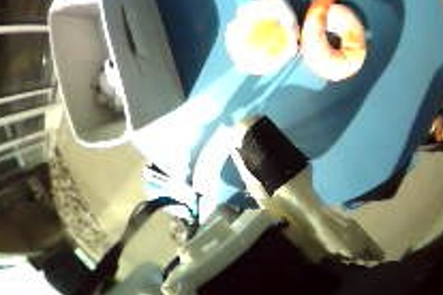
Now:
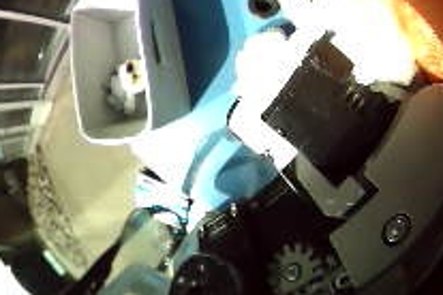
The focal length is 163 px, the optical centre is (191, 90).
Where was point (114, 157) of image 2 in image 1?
[128, 150]
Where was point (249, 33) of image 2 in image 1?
[239, 1]
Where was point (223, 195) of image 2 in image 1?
[232, 188]
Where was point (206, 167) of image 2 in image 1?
[208, 160]
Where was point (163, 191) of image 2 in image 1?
[171, 185]
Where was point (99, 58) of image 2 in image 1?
[84, 57]
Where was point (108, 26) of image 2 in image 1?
[90, 22]
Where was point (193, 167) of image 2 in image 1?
[195, 161]
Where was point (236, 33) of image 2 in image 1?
[224, 4]
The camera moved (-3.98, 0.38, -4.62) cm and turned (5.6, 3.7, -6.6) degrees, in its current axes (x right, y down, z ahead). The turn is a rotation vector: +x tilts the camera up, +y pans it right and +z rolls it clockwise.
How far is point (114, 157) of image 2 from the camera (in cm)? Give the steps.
In image 1: (128, 150)
Lens distortion: too large to triangulate
Depth by eye ≈ 162.9 cm
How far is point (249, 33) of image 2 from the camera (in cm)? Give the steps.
In image 1: (239, 1)
Lens distortion: too large to triangulate
Depth by eye ≈ 33.0 cm
